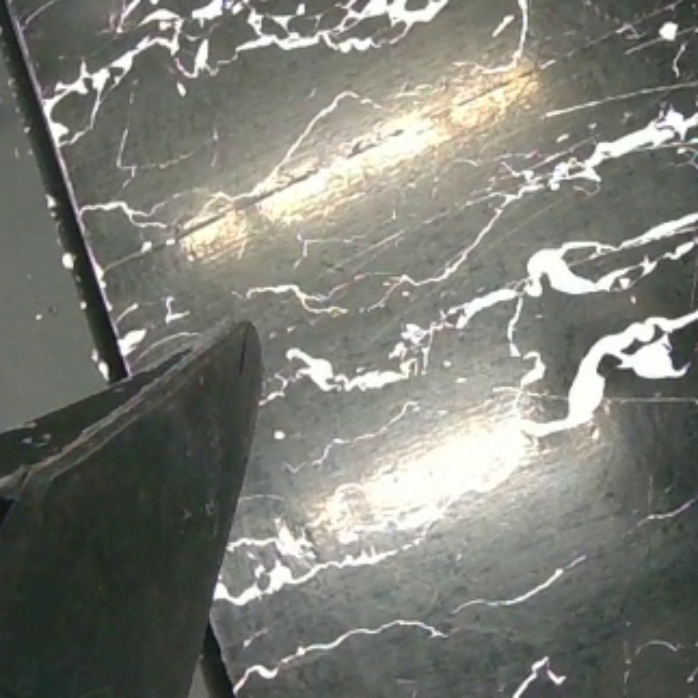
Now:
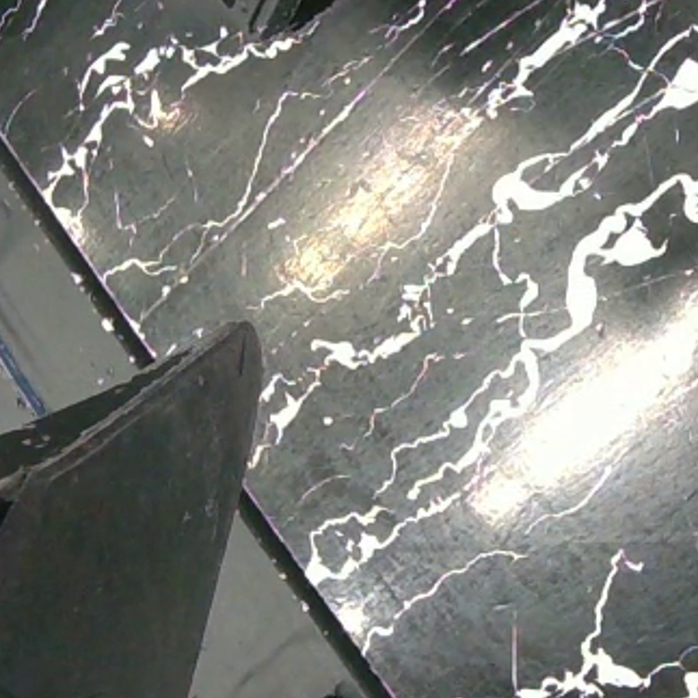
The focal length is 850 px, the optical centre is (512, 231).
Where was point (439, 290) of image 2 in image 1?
[442, 340]
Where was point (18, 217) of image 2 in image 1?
[6, 116]
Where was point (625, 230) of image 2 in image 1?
[650, 341]
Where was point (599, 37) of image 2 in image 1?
[682, 149]
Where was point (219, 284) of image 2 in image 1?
[207, 258]
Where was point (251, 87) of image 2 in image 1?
[312, 74]
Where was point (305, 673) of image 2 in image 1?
hidden
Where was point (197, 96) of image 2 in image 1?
[251, 62]
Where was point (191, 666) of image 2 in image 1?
on the gripper
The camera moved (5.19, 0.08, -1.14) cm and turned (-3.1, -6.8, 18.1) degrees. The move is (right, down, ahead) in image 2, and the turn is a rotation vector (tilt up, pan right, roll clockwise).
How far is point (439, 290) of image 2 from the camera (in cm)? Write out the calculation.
In image 1: (442, 340)
Lens distortion: small
Corrected for the turn = (442, 340) rotated by (3.1, 6.8, -18.1) degrees = (571, 295)
Parallax in x = 571 − 439 = 132 px
Pixels from centre = 571 − 512 = 59 px
Depth = (focal length × move right − pixels from centre × move ahead) ÷ parallax = (850 × 5.19 − 59 × (-1.14)) ÷ 132 = (4411.5 − (-67.26)) ÷ 132 = 4478.76 ÷ 132 = 33.9 cm
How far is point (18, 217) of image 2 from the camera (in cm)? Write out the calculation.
In image 1: (6, 116)
Lens distortion: small
Corrected for the turn = (6, 116) rotated by (3.1, 6.8, -18.1) degrees = (115, 217)
Parallax in x = 115 − 18 = 97 px
Pixels from centre = 115 − 512 = -397 px
Depth = (focal length × move right − pixels from centre × move ahead) ÷ parallax = (850 × 5.19 − (-397) × (-1.14)) ÷ 97 = (4411.5 − 452.58) ÷ 97 = 3958.92 ÷ 97 = 40.8 cm
